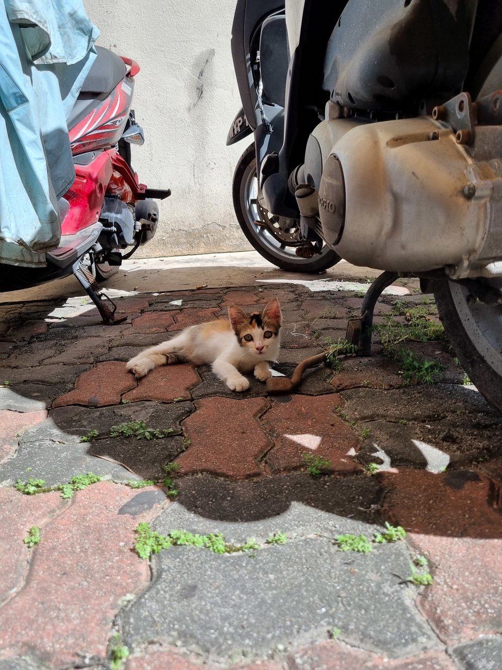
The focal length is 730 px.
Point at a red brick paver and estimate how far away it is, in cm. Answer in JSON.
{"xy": [310, 433], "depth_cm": 89.1}
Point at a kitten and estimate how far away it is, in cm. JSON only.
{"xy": [222, 347], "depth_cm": 117.3}
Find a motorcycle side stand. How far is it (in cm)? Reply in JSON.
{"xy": [366, 315], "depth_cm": 111.6}
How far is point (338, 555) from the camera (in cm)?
69.2
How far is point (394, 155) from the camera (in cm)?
68.4
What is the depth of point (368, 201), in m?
0.698
